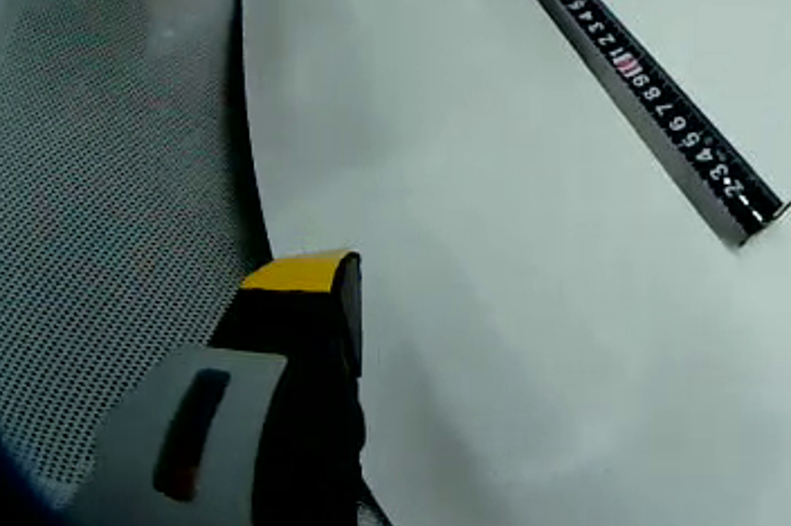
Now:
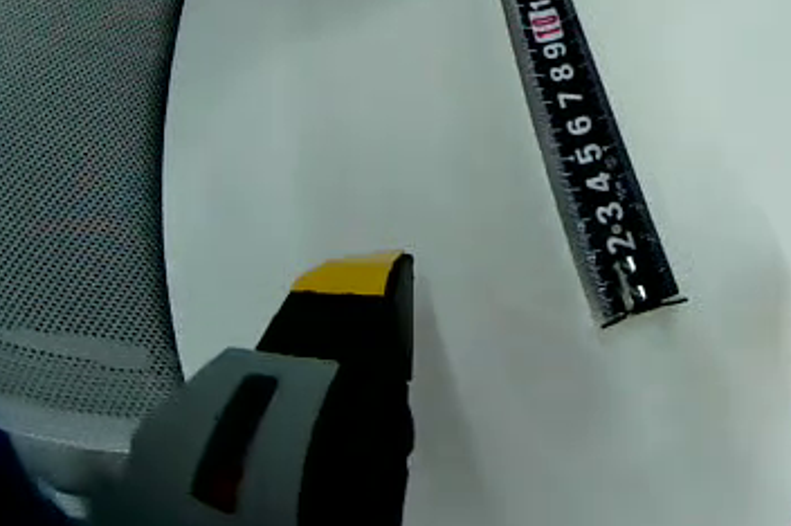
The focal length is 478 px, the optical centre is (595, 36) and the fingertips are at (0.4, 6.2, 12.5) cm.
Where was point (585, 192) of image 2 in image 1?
[698, 163]
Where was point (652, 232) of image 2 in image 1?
[752, 174]
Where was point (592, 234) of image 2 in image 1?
[714, 189]
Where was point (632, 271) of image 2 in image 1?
[747, 204]
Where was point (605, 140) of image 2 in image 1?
[699, 127]
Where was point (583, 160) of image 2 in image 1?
[688, 144]
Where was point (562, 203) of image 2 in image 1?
[683, 176]
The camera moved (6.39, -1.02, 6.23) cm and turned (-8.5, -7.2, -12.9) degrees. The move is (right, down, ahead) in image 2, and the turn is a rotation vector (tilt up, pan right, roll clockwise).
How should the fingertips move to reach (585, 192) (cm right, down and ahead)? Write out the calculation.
Match in image 1: (698, 163)
Lens distortion: small
With the camera's turn undone = (698, 163) rotated by (8.5, 7.2, 12.9) degrees = (735, 119)
Shift in x = 735 - 585 = 150 px
Pixels from centre = 735 - 595 = 140 px
Depth = (focal length * move right - pixels from centre * move ahead) / shift = (478 * 6.39 - 140 * 6.23) / 150 = (3054.42 - 872.2) / 150 = 2182.22 / 150 = 14.5 cm
Right of the camera ~ -0.3 cm
Down from the camera ~ 4.9 cm
Offset = (right, down, depth) - fingertips = (-0.3, 4.9, 14.5) - (0.4, 6.2, 12.5) = (-0.7, -1.3, 2.0) cm
Between the fingers? no
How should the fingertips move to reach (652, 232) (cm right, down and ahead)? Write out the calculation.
Match in image 1: (752, 174)
Lens distortion: small
With the camera's turn undone = (752, 174) rotated by (8.5, 7.2, 12.9) degrees = (786, 143)
Shift in x = 786 - 652 = 134 px
Pixels from centre = 786 - 595 = 191 px
Depth = (focal length * move right - pixels from centre * move ahead) / shift = (478 * 6.39 - 191 * 6.23) / 134 = (3054.42 - 1189.93) / 134 = 1864.49 / 134 = 13.9 cm
Right of the camera ~ 1.8 cm
Down from the camera ~ 6.1 cm
Offset = (right, down, depth) - fingertips = (1.8, 6.1, 13.9) - (0.4, 6.2, 12.5) = (1.4, -0.1, 1.4) cm
Between the fingers? maybe
